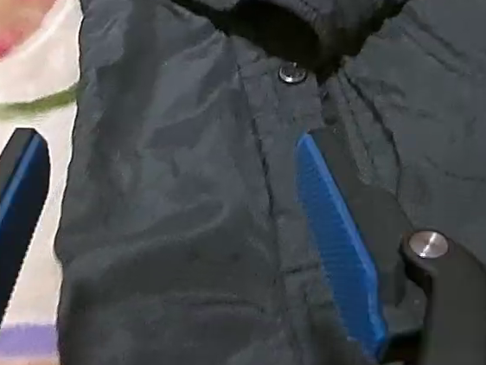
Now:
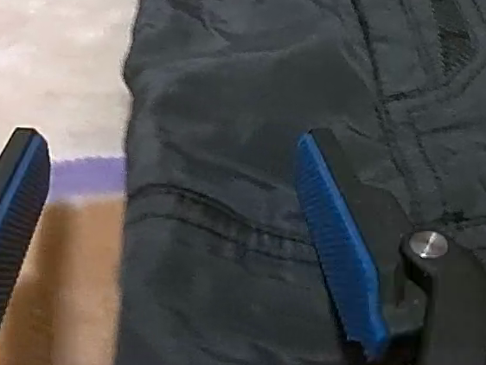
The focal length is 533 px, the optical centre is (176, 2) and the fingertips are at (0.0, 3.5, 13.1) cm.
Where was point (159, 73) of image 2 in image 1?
[85, 253]
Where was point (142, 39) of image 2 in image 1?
[69, 217]
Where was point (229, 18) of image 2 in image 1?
[148, 193]
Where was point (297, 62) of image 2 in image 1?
[208, 241]
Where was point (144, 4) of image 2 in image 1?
[71, 180]
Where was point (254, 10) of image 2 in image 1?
[171, 184]
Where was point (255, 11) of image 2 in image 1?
[171, 185]
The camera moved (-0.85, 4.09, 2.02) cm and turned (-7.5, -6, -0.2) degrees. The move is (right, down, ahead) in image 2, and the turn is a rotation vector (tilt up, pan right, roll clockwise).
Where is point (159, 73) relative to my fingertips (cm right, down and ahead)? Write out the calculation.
Match in image 1: (85, 253)
Lens distortion: too large to triangulate
Depth: about 13.7 cm
Right of the camera = (x - centre x) * depth / focal length = (159 - 176) * 13.7 / 533 = -0.4 cm
Down from the camera = (y - centre y) * depth / focal length = (73 - 2) * 13.7 / 533 = 1.8 cm
From the fingertips = (right, down, depth) - fingertips = (-0.4, 1.8, 13.7) - (0.0, 3.5, 13.1) = (-0.4, -1.7, 0.6) cm
Between the fingers? maybe
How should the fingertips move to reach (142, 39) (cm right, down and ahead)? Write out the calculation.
Match in image 1: (69, 217)
Lens distortion: too large to triangulate
Depth: about 16.0 cm
Right of the camera = (x - centre x) * depth / focal length = (142 - 176) * 16.0 / 533 = -1.0 cm
Down from the camera = (y - centre y) * depth / focal length = (39 - 2) * 16.0 / 533 = 1.1 cm
From the fingertips = (right, down, depth) - fingertips = (-1.0, 1.1, 16.0) - (0.0, 3.5, 13.1) = (-1.0, -2.4, 2.9) cm
Between the fingers? no
